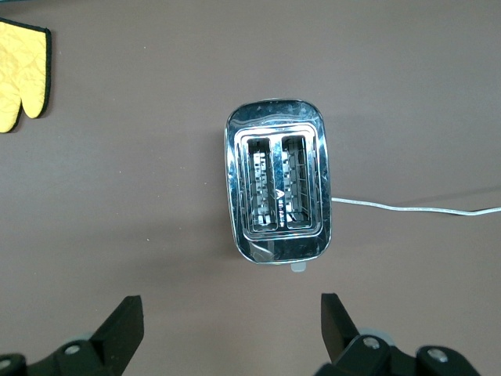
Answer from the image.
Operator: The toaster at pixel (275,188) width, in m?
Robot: 0.154 metres
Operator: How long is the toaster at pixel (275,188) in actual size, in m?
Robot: 0.247 metres
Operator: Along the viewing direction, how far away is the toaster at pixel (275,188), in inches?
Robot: 18.0 inches
